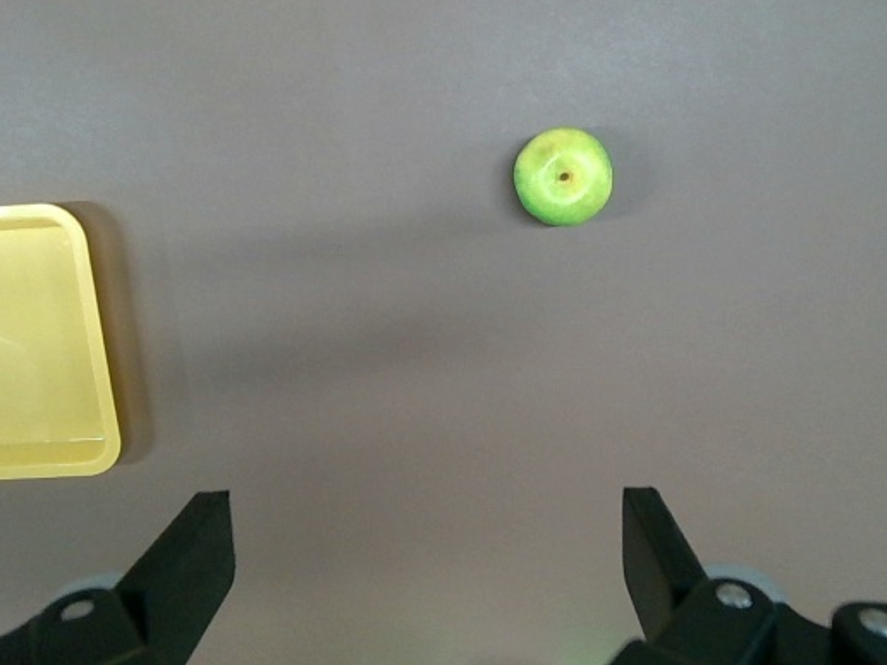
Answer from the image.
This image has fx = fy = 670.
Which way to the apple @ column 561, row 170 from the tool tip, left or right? Right
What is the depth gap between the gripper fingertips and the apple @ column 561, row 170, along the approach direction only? Approximately 38.1 cm
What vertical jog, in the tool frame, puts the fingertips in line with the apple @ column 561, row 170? Up: 8.8 cm
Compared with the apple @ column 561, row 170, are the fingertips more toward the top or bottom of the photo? Bottom
